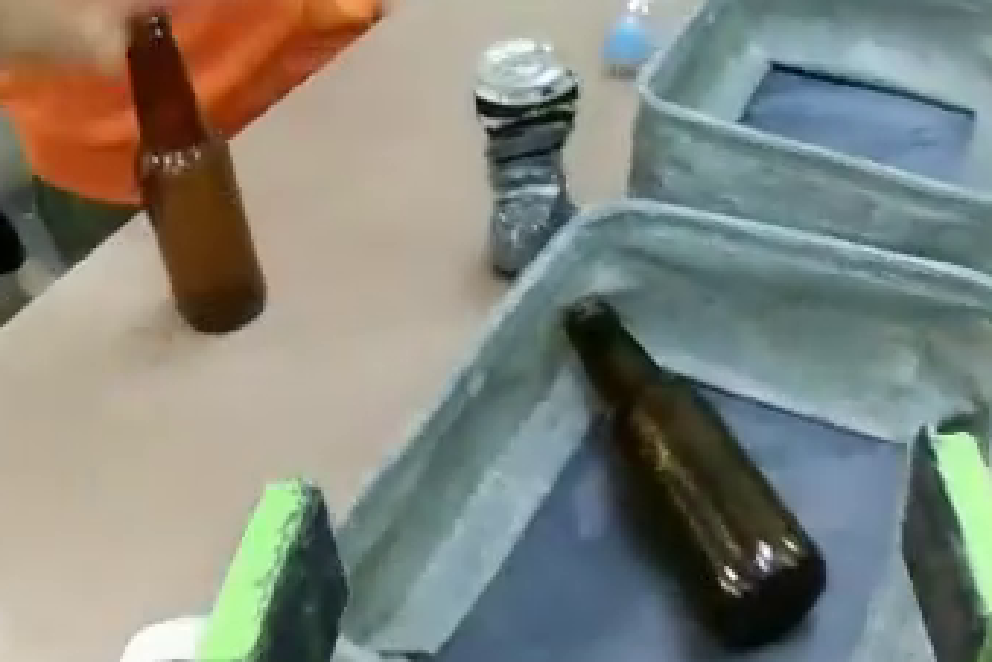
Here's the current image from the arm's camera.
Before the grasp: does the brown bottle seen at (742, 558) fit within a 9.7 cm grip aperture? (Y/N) Y
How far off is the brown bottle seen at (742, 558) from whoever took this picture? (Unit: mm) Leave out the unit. 380
